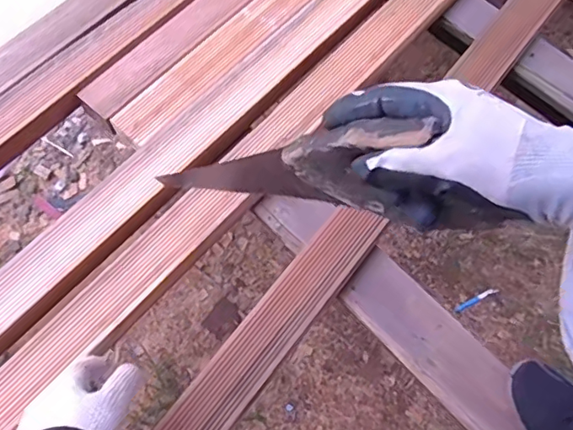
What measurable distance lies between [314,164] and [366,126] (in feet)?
0.202

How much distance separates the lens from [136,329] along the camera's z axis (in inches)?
58.47

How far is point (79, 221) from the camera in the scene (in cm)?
72.7

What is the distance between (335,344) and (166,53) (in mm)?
946

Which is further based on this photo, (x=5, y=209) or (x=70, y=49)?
(x=5, y=209)

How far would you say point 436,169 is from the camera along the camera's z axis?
1.000 ft

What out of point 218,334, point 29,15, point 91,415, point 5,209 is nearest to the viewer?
point 91,415

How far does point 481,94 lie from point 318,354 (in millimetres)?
1250

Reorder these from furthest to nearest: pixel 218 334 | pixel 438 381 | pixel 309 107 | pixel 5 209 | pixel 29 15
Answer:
pixel 5 209 > pixel 218 334 > pixel 29 15 > pixel 309 107 > pixel 438 381

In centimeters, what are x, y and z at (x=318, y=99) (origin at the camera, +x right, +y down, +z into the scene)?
(4.6, -17.0, 78.0)

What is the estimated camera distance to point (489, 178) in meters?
0.300

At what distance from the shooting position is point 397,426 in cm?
142.1

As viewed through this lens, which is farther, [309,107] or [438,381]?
[309,107]

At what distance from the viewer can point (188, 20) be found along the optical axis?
87.4cm

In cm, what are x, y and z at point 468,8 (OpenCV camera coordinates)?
(33.6, -38.1, 97.8)

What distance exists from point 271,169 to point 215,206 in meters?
0.252

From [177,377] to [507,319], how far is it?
0.955 metres

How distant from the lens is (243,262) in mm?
1587

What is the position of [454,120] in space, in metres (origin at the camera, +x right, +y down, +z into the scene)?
(0.098, -0.055, 0.310)

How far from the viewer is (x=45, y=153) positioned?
174.0 centimetres

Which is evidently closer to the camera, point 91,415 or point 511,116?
point 511,116

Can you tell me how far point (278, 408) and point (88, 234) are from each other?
89.3cm

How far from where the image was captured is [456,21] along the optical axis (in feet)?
3.320
